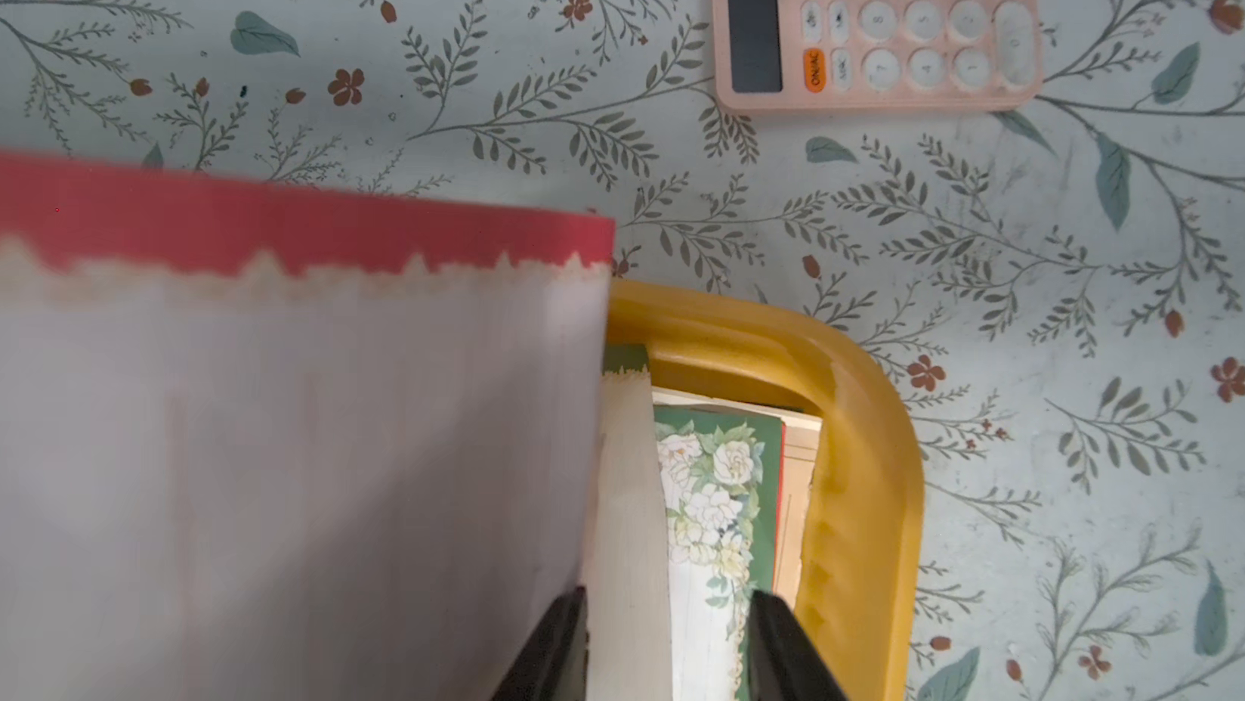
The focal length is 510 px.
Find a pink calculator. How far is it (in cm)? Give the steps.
Pixel: (874, 7)
Edge pixels: (713, 3), (1036, 2)
Size in the image = √((1036 - 713)² + (3 - 2)²) = 323 px
Actual size ≈ 14.0 cm
Depth = focal length × actual size / size in the image = 510 × 14.0 / 323 = 22.1 cm
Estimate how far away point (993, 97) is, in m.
0.216
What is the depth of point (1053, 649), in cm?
21.3
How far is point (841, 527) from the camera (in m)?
0.187
